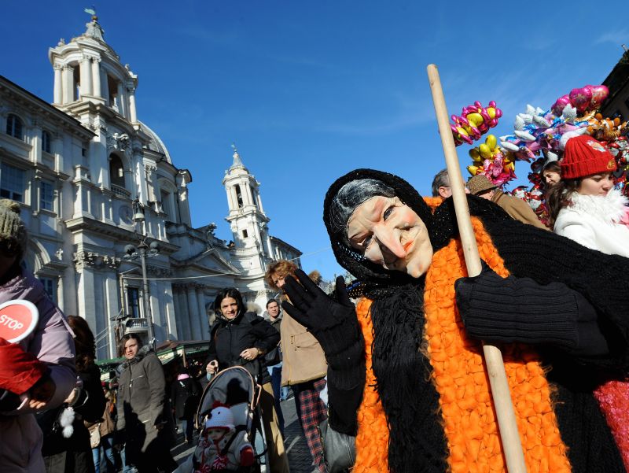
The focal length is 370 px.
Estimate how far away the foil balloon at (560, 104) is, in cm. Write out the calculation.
Endpoints: (568, 95), (553, 114)
True size ≈ 20.2 cm
Size in pixels = √((568 − 553)² + (114 − 95)²) = 24 px
Depth = focal length × true size ÷ size in pixels = 370 × 20.2 ÷ 24 = 311.4 cm
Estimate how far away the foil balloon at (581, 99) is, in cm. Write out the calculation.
Endpoints: (580, 87), (580, 113)
True size ≈ 21.3 cm
Size in pixels = 113 − 87 = 26 px
Depth = focal length × true size ÷ size in pixels = 370 × 21.3 ÷ 26 = 303.1 cm
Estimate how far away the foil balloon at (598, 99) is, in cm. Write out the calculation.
Endpoints: (598, 85), (598, 109)
True size ≈ 20.4 cm
Size in pixels = 109 − 85 = 24 px
Depth = focal length × true size ÷ size in pixels = 370 × 20.4 ÷ 24 = 314.5 cm
